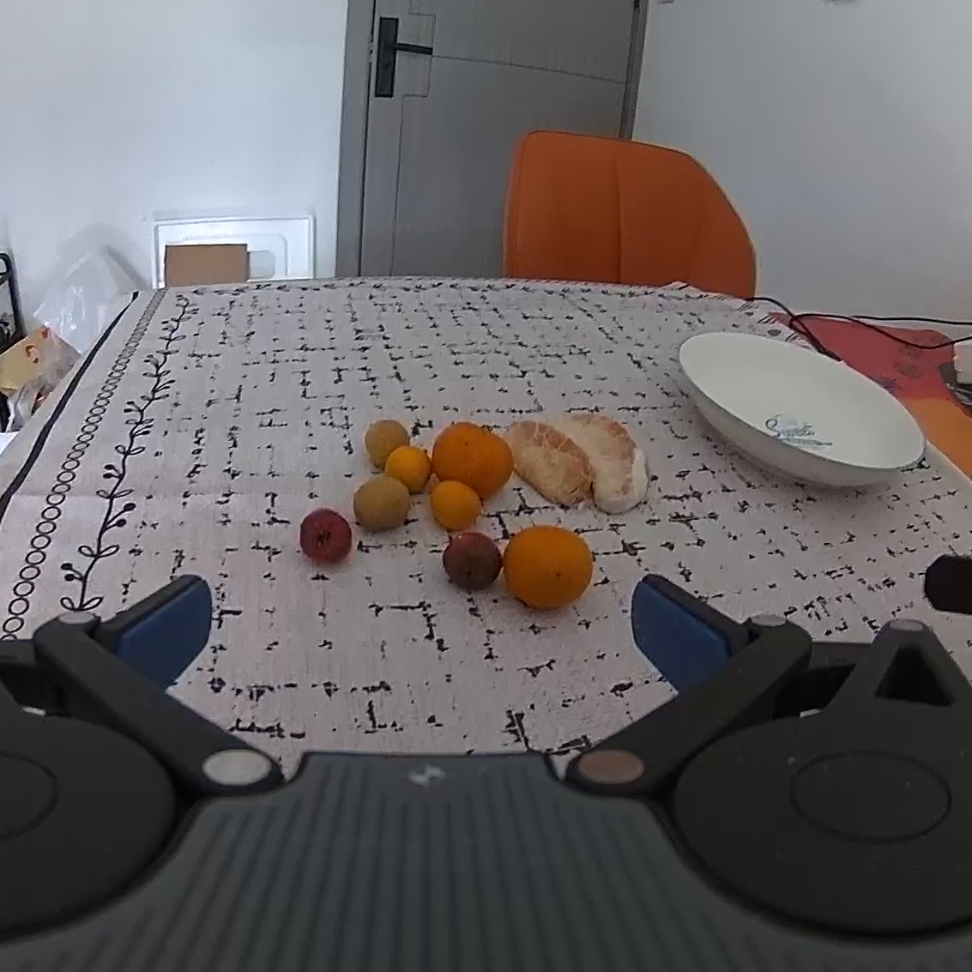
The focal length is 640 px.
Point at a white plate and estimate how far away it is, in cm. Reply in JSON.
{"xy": [800, 412], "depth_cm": 45.2}
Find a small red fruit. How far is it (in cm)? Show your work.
Position in the image: (324, 536)
Edges: (326, 508), (326, 564)
Size in pixels = 564 - 508 = 56 px
Real size ≈ 2.5 cm
Depth = focal length · real size / size in pixels = 640 · 2.5 / 56 = 28.6 cm
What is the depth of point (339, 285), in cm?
62.2
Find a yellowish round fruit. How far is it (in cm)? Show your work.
Position in the image: (381, 505)
Edges: (353, 503), (410, 503)
Size in pixels = 410 - 353 = 57 px
Real size ≈ 2.8 cm
Depth = focal length · real size / size in pixels = 640 · 2.8 / 57 = 31.4 cm
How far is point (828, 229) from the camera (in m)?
1.08
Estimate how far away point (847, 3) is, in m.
0.85
